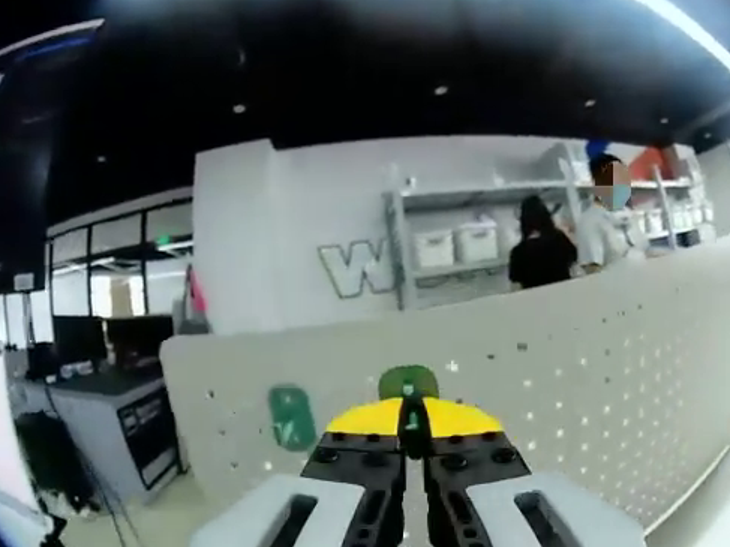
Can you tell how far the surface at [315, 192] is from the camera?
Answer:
The camera is 106 inches from the surface at [315, 192].
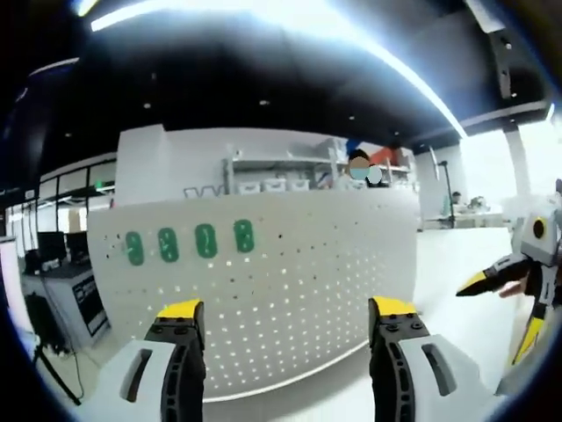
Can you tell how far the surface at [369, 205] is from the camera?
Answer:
The camera is 14 inches from the surface at [369, 205].
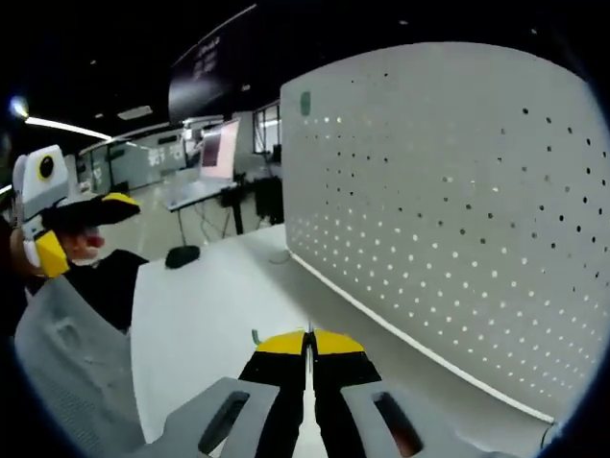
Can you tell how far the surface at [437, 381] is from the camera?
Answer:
The camera is 6 inches from the surface at [437, 381].
